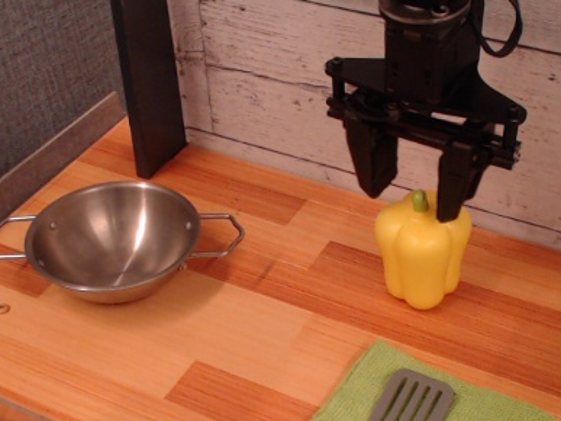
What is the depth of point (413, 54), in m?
0.39
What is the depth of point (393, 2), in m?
0.38
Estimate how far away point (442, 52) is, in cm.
38.7
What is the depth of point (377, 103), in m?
0.44
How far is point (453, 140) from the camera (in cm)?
42.0
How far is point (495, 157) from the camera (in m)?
0.42
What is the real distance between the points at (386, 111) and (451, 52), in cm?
5.1
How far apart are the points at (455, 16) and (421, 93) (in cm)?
4.2
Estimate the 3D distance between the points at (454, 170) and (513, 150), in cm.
2.9
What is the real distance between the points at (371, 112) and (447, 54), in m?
0.06
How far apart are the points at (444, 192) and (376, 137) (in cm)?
4.5
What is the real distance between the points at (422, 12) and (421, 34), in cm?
1.0
